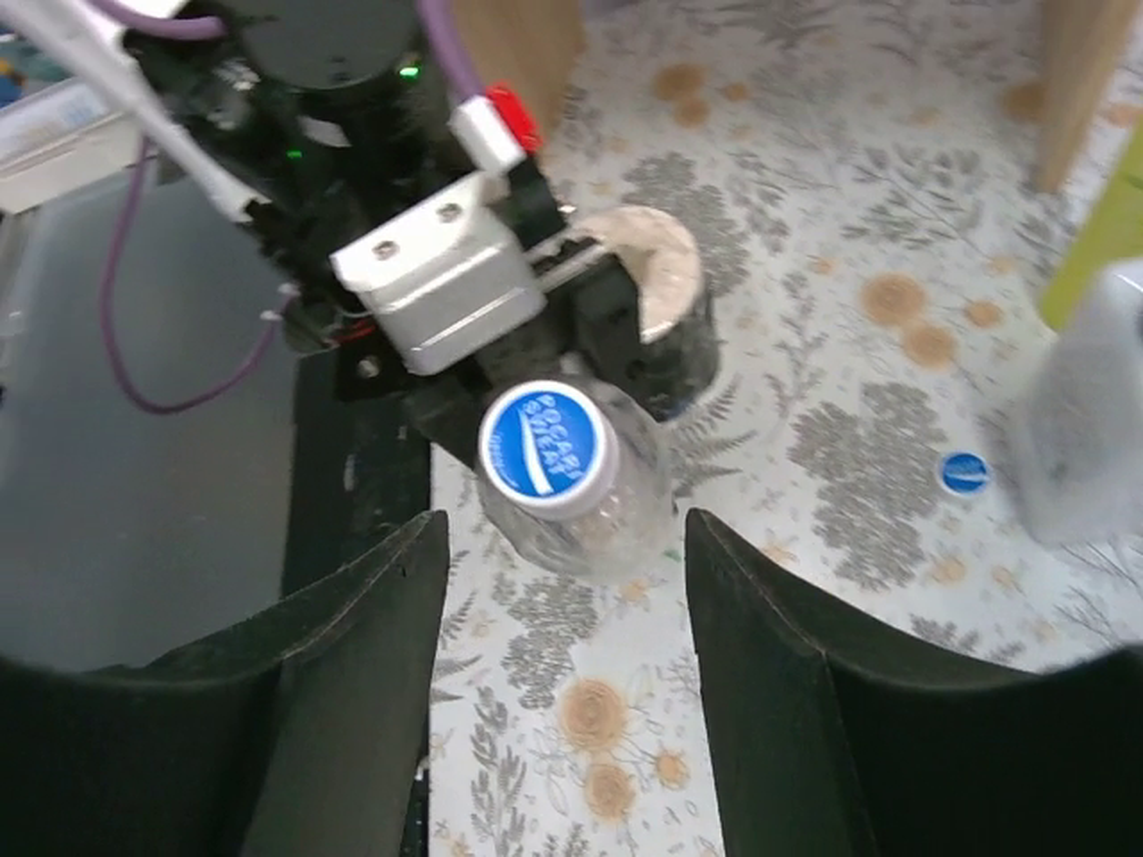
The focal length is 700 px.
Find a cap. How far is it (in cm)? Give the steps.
Position in the image: (549, 445)
Endpoints: (494, 401), (604, 495)
Apparent span = √((604 - 494)² + (495 - 401)²) = 145 px
Physical span ≈ 3.3 cm
Distance from the camera = focal length · physical span / apparent span = 700 · 3.3 / 145 = 15.9 cm
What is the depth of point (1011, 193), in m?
0.460
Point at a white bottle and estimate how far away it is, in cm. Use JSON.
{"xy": [1077, 429], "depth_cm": 30.3}
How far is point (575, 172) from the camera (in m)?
0.591
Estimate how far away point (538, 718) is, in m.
0.427
